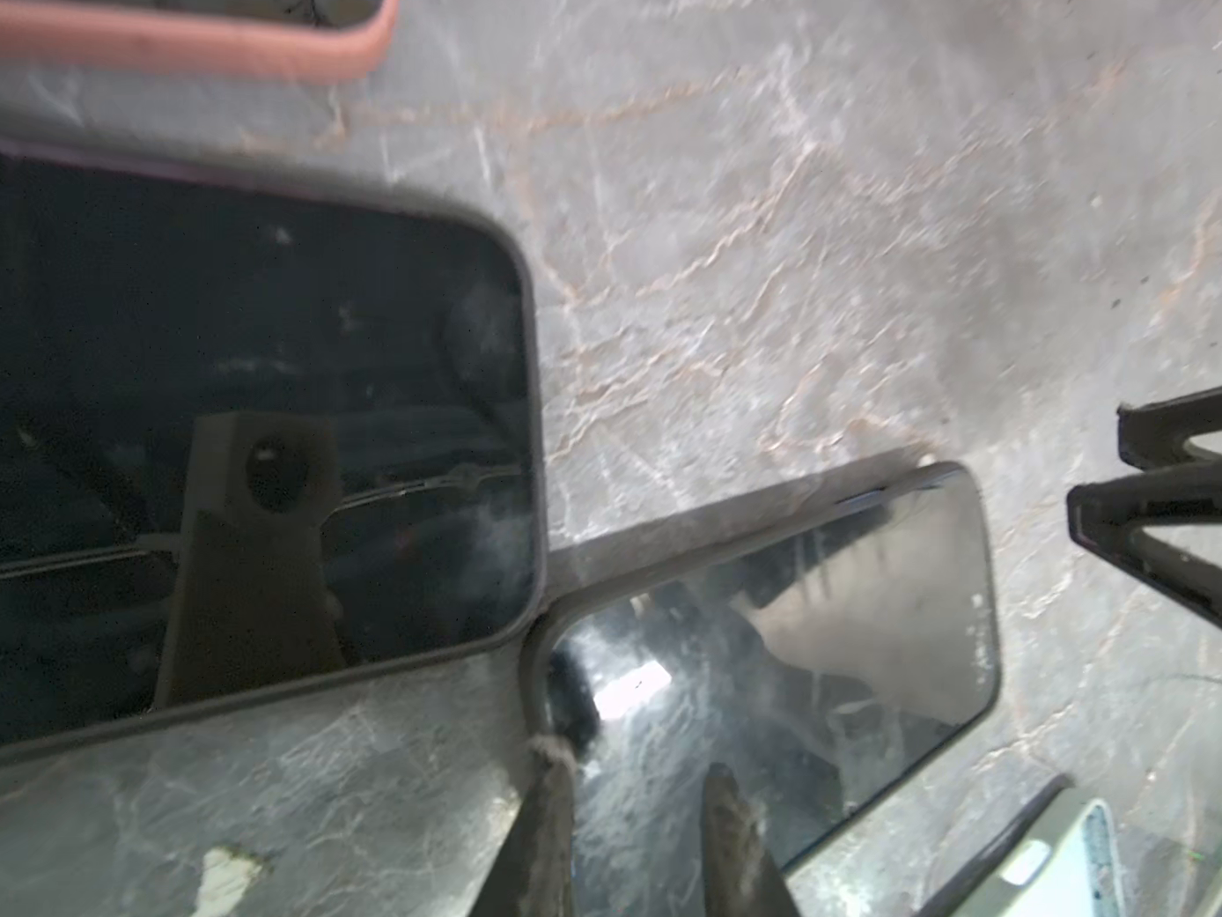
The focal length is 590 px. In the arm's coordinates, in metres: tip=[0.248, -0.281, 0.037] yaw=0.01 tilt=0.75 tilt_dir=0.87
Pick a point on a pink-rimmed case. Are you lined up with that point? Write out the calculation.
Pink-rimmed case: pixel (94, 30)
Where the gripper would land if lowered vertically: (634, 793)
Error right in the picture ≈ -0.073 m
Error up in the picture ≈ 0.104 m
Picture right, in the arm's axes = (cos(yaw), sin(yaw)) = (cos(0.01), sin(0.01)) = (1.000, 0.010)
Picture up, in the arm's axes = (-sin(yaw), cos(yaw)) = (-0.010, 1.000)
Move = error right × picture right + error up × picture up = -0.073 × (1.000, 0.010) + 0.104 × (-0.010, 1.000) = (-0.074, 0.103) m
Goal = tip + move = (0.248, -0.281) + (-0.074, 0.103) = (0.174, -0.178) m
Distance to move = √((-0.074)² + 0.103²) = 0.127 m
Lined up (within 0.02 m)? 0.127 ≥ 0.02, so no
